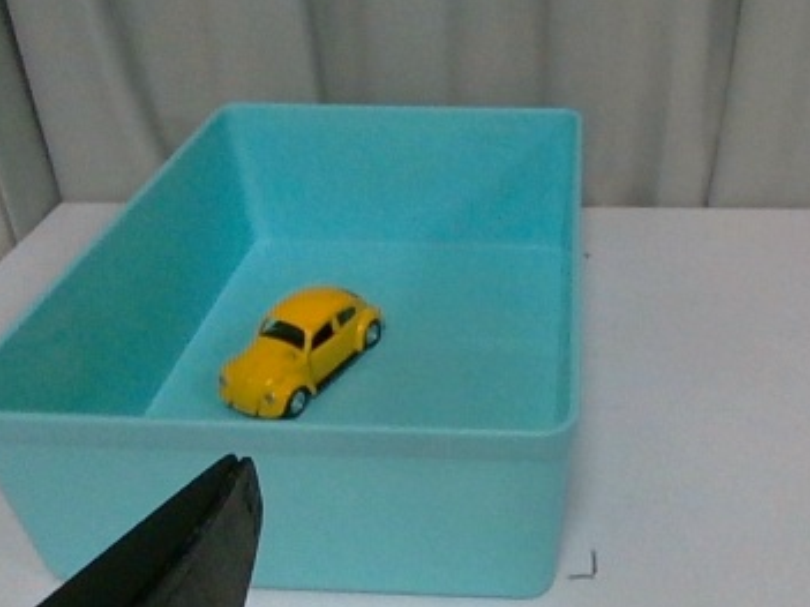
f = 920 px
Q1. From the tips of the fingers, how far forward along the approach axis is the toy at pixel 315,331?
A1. 33 centimeters

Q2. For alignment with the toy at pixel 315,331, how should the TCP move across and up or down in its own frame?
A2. 12 centimeters left / 20 centimeters down

